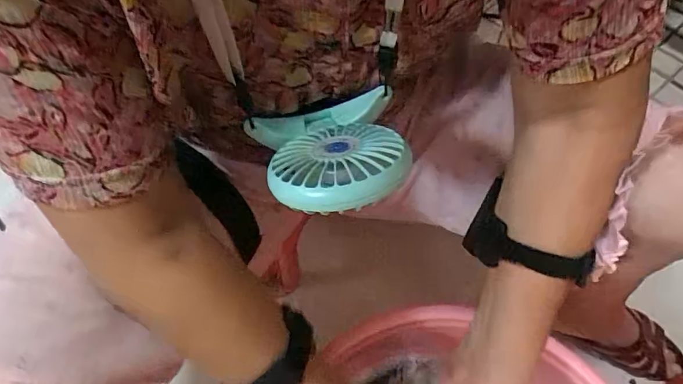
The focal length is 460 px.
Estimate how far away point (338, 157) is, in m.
0.255
